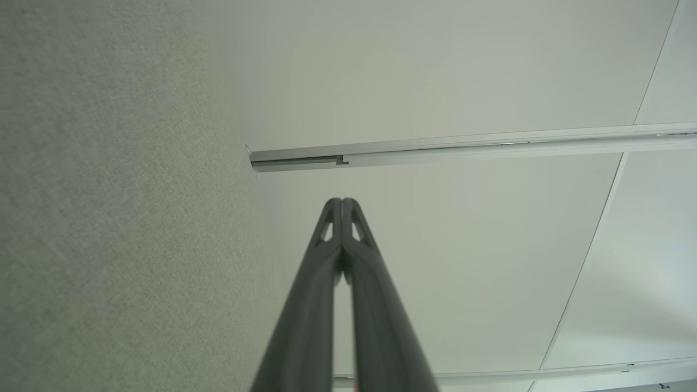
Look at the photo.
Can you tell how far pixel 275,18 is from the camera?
0.592 meters
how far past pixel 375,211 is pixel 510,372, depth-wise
0.340 meters
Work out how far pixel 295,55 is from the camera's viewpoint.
0.626 meters
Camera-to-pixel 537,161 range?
0.736 meters
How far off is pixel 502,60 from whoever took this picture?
0.622 meters
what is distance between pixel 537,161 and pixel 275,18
0.770 meters
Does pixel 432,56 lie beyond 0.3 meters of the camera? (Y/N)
Y
